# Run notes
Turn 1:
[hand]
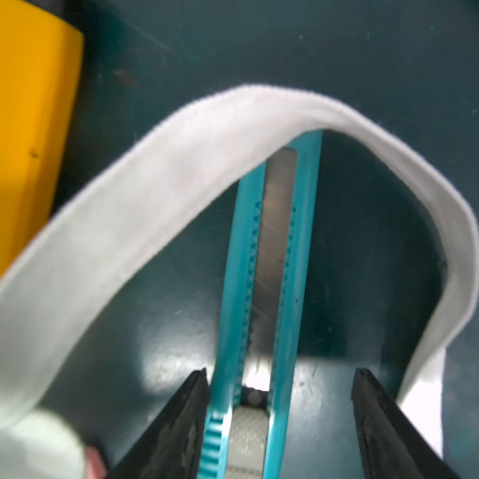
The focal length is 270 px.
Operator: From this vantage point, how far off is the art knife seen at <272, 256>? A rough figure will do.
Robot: 99 mm
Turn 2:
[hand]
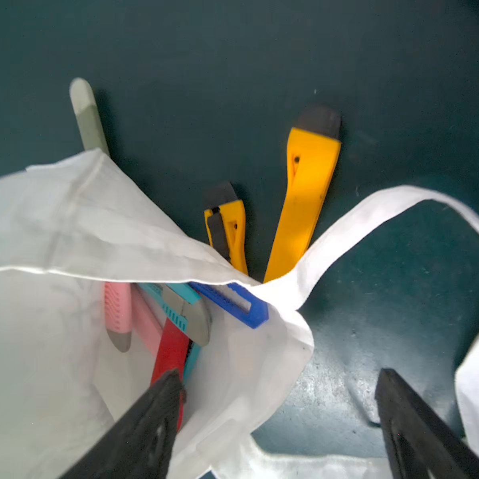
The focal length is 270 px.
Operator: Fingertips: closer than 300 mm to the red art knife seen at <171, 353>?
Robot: yep
